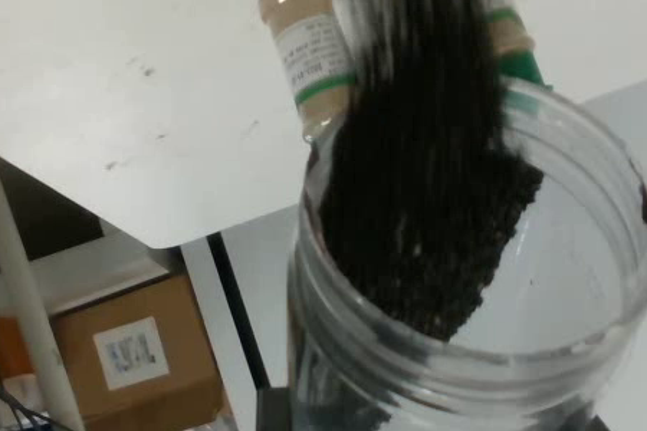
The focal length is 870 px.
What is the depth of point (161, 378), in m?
1.371
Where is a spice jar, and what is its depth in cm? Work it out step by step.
Pixel: (296, 12)
Edge pixels: (283, 63), (347, 46)
Size in pixels = √((347 − 283)² + (63 − 46)²) = 66 px
Physical size ≈ 3.2 cm
Distance = focal length × physical size / size in pixels = 870 × 3.2 / 66 = 42.2 cm
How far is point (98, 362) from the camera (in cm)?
139.2
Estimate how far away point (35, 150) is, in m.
0.527
